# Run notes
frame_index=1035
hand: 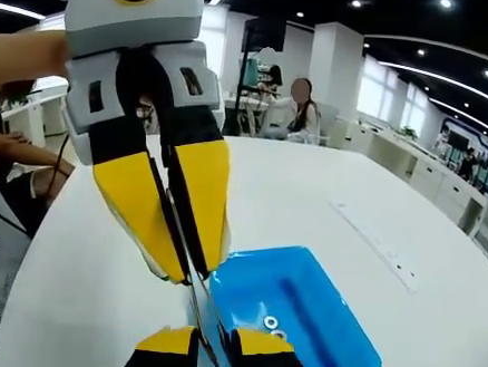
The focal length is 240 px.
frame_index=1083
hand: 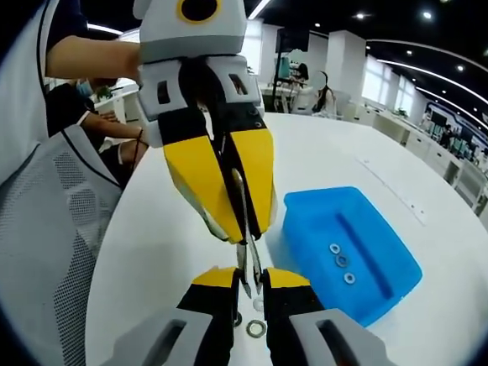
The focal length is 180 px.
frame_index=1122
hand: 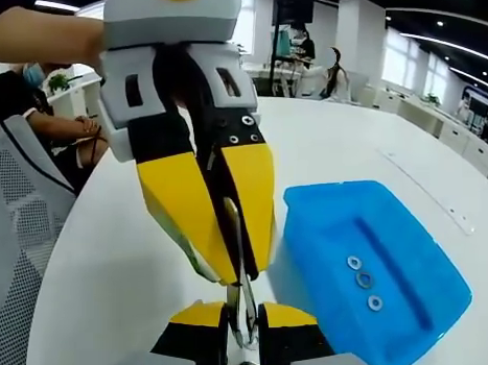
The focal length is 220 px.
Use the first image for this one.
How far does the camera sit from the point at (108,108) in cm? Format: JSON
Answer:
{"answer_cm": 8.5}
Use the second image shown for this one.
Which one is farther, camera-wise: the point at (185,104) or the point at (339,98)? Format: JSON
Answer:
{"answer": "point at (339,98)"}
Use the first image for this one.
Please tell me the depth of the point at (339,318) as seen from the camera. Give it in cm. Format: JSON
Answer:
{"answer_cm": 19.0}
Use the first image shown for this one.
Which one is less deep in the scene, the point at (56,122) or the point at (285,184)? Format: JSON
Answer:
{"answer": "point at (285,184)"}
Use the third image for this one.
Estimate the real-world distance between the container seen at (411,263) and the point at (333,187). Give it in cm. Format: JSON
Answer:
{"answer_cm": 11.2}
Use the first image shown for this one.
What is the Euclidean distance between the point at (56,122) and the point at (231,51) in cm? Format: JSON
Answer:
{"answer_cm": 330.0}
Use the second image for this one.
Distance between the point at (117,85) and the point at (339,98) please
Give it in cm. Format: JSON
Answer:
{"answer_cm": 482.3}
